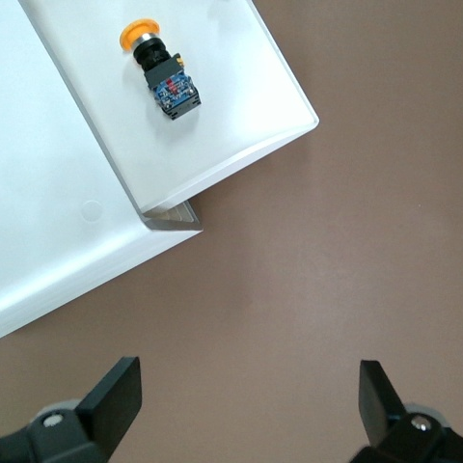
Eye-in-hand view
Input: tool tip to the button at 160,73, distance please
Use inches.
Output: 10.7
Input: offset fingertips→the drawer at 227,106, gripper frame, all three axes
Use inches. Positive means right and down and forward.
Output: [-1.4, -6.2, 8.3]
